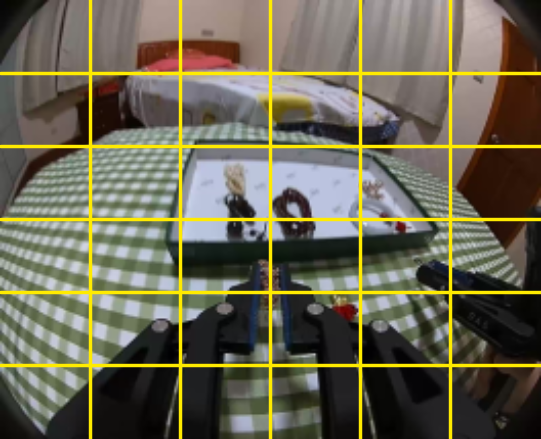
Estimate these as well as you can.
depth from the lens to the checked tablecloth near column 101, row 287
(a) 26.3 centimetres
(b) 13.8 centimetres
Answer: b
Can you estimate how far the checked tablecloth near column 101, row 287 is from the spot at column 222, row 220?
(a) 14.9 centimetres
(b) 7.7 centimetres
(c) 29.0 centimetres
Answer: a
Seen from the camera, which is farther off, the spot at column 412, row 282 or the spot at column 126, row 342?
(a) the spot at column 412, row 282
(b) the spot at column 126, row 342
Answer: a
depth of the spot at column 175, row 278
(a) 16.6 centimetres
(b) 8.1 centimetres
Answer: a
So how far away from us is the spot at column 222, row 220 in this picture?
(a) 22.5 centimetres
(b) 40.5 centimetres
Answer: a
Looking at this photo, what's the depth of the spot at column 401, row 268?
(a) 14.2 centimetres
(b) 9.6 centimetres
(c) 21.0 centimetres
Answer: c
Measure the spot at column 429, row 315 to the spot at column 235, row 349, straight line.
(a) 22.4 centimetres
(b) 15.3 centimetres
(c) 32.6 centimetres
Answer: a
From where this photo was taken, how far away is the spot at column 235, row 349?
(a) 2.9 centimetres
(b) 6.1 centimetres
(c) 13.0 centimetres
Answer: b
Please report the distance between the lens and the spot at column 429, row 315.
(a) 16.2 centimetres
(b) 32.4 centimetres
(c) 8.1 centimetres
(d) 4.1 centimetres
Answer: a
